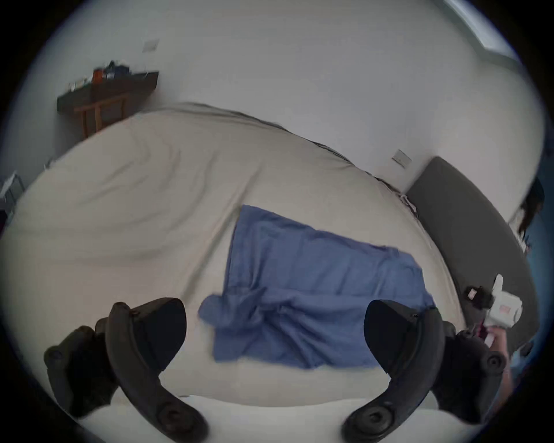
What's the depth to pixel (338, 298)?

0.288 meters

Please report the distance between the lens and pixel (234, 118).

0.848 meters

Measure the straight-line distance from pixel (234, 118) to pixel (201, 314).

1.015 meters

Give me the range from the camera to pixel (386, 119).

0.817 meters

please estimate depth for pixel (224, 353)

0.166 meters

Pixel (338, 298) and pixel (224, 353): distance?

0.230 meters

